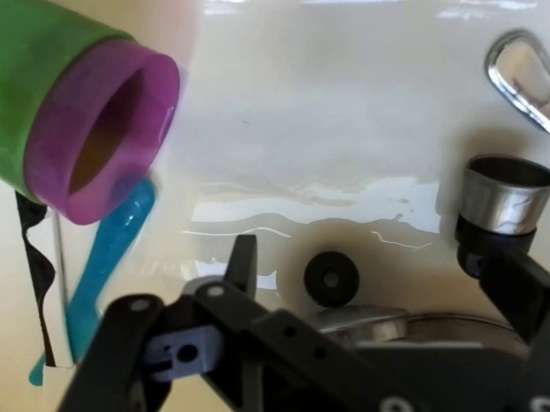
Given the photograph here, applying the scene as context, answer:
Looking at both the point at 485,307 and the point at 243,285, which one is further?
the point at 485,307

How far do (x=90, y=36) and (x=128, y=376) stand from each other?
0.387ft

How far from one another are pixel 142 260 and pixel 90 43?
13.5cm

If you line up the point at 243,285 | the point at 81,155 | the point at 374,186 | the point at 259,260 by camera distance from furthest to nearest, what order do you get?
1. the point at 259,260
2. the point at 374,186
3. the point at 81,155
4. the point at 243,285

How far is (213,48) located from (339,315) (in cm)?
15.4

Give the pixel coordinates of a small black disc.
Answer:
[332, 279]

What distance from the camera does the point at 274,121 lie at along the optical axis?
21.1 cm

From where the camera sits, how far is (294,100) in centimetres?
20.6

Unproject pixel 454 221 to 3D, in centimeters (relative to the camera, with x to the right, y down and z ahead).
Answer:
(9.8, 0.9, 22.7)

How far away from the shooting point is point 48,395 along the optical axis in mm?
287

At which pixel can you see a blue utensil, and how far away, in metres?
(90, 285), 0.254 metres

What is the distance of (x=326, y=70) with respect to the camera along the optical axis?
20.0cm

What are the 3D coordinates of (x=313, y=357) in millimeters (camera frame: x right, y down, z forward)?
(8, 30, 83)

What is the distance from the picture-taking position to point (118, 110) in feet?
0.676

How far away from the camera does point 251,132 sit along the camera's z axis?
0.214 m

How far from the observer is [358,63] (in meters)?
0.197

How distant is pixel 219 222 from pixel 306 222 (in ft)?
0.159

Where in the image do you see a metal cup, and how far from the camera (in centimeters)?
[504, 198], 18.8 centimeters

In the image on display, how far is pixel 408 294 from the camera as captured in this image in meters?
0.248

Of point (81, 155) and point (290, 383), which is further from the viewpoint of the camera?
point (81, 155)
